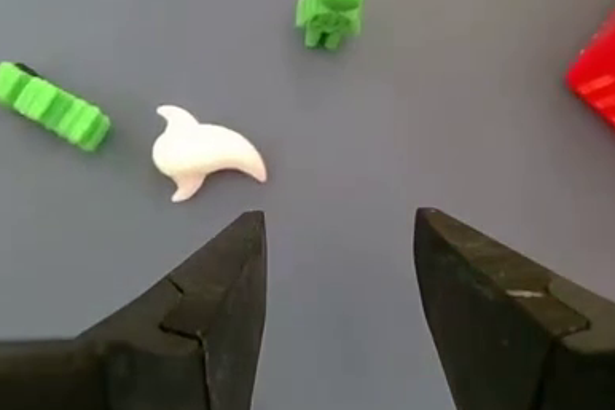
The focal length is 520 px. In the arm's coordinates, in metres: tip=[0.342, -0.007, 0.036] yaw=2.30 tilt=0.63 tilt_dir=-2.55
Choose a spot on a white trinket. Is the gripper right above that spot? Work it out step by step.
White trinket: at (203, 155)
Where the gripper would land: (310, 258)
Gap right in the image ≈ -0.032 m
Gap up in the image ≈ 0.026 m
Image right, in the arm's axes = (cos(yaw), sin(yaw)) = (cos(2.30), sin(2.30)) = (-0.666, 0.746)
Image up, in the arm's axes = (-sin(yaw), cos(yaw)) = (-0.746, -0.666)
Move = gap right × image right + gap up × image up = -0.032 × (-0.666, 0.746) + 0.026 × (-0.746, -0.666) = (0.002, -0.041) m
New position = tip + move = (0.342, -0.007) + (0.002, -0.041) = (0.344, -0.048) m
Length of the move = √(0.002² + (-0.041)²) = 0.041 m
Lined up (within 0.02 m)? 0.041 ≥ 0.02, so no
